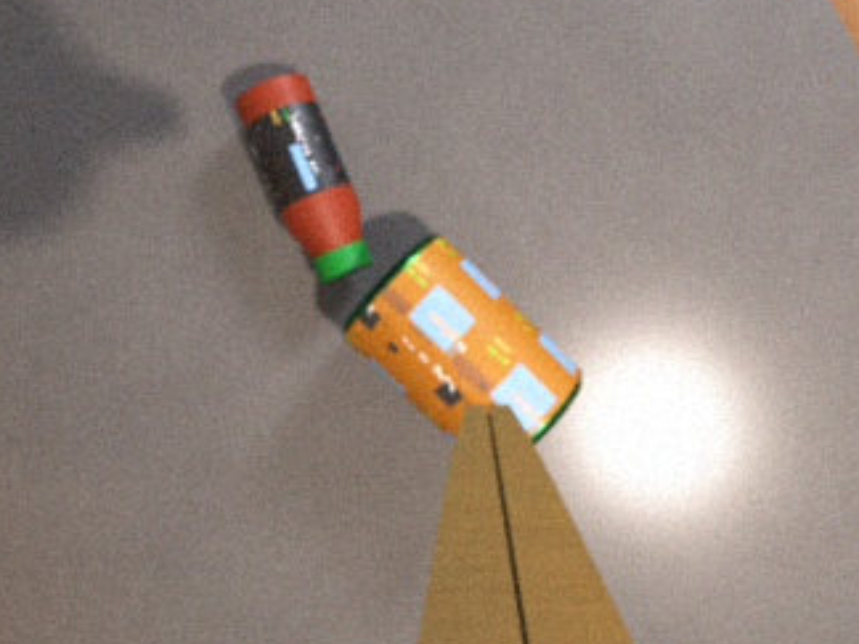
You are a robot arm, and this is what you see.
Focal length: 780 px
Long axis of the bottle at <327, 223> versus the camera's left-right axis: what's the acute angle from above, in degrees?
67
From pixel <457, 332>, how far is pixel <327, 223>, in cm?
9.4
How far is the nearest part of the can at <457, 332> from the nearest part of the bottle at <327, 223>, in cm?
1.4
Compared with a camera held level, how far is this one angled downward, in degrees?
86
